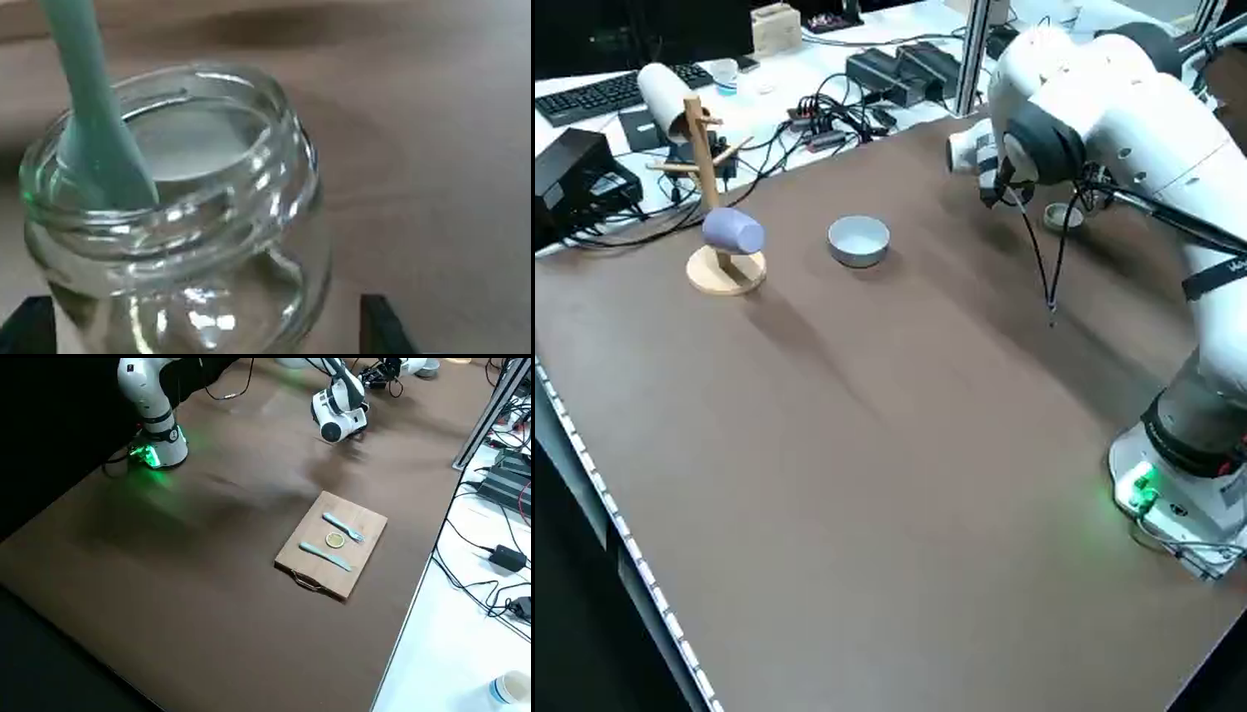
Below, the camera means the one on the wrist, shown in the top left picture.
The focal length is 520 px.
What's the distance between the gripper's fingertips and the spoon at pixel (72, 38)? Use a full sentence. The straight-line distance between the gripper tips and the spoon at pixel (72, 38) is 0.087 m.
